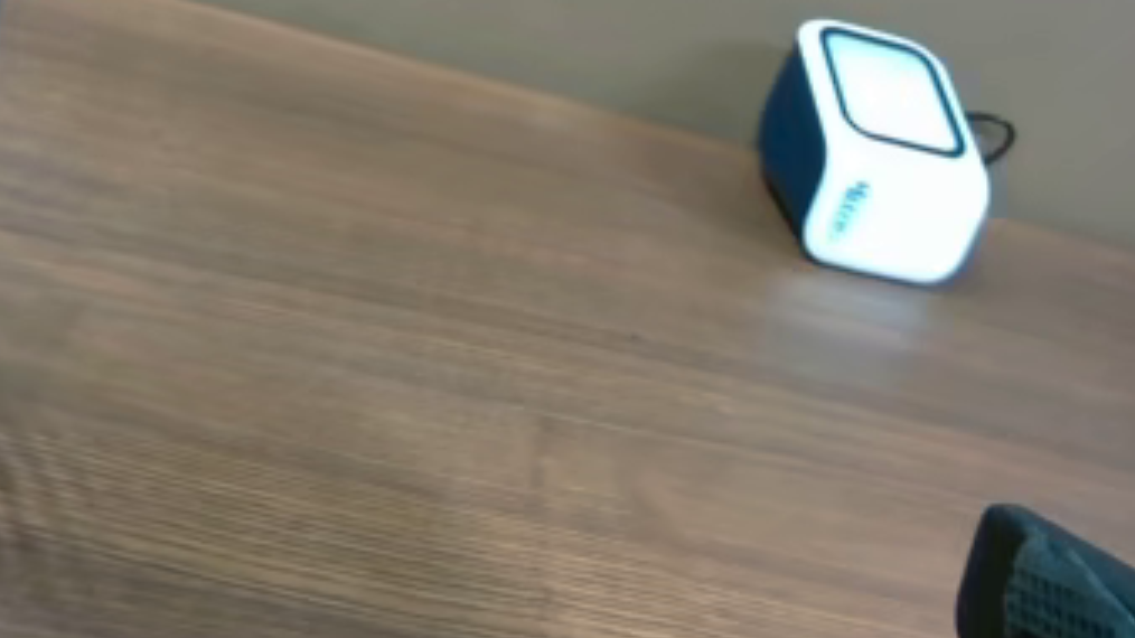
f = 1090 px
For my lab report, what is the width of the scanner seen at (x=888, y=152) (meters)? That'd be about 0.125 m.
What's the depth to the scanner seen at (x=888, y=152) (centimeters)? It's roughly 52.7 cm from the lens.
